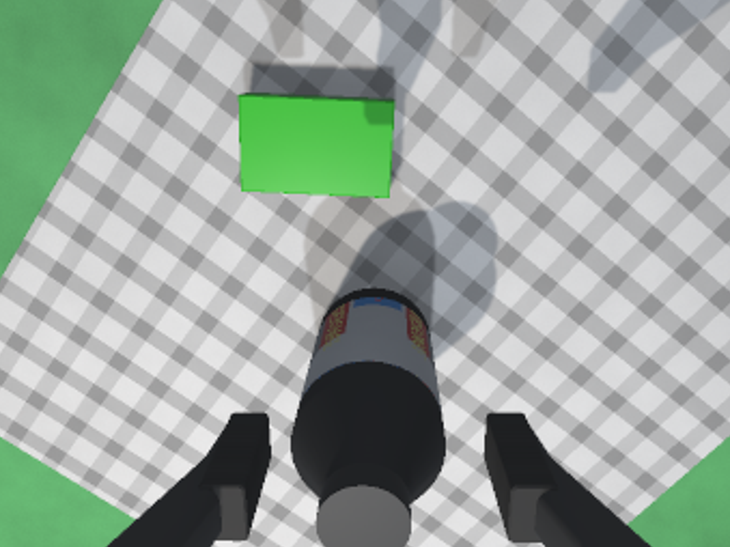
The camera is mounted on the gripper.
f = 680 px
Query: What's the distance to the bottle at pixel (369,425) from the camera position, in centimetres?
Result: 22.8 centimetres
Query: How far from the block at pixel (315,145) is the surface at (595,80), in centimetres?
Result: 12.8 centimetres
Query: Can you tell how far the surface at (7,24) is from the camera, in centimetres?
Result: 31.7 centimetres
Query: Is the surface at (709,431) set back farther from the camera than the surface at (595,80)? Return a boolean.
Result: true
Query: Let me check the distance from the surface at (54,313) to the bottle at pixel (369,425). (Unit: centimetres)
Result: 20.8 centimetres
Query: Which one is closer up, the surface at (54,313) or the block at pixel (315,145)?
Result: the block at pixel (315,145)
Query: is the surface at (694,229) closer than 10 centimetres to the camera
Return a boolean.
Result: false
